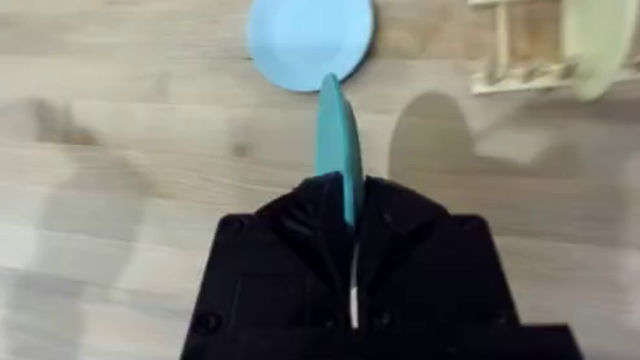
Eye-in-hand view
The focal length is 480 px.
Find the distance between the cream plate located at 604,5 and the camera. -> 26.5 cm
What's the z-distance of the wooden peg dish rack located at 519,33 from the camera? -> 35.6 cm
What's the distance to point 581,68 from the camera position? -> 29.8 cm
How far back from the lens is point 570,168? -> 35.1 cm
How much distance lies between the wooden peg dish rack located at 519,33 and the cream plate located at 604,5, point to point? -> 9.3 cm
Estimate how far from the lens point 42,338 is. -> 52.4 cm
